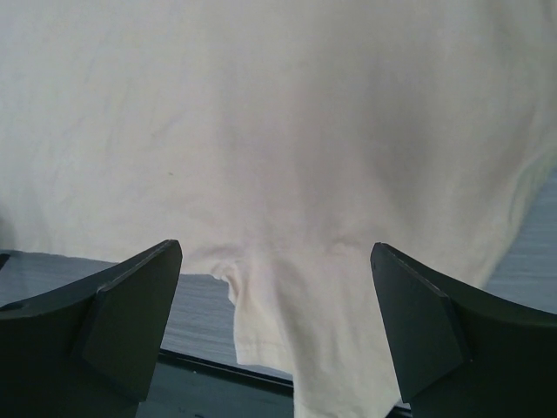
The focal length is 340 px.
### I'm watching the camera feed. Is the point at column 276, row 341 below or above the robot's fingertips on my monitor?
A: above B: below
B

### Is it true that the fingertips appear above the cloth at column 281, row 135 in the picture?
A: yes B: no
B

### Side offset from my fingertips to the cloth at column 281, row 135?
0.003 m right.

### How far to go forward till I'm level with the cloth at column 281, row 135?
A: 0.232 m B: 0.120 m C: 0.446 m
B

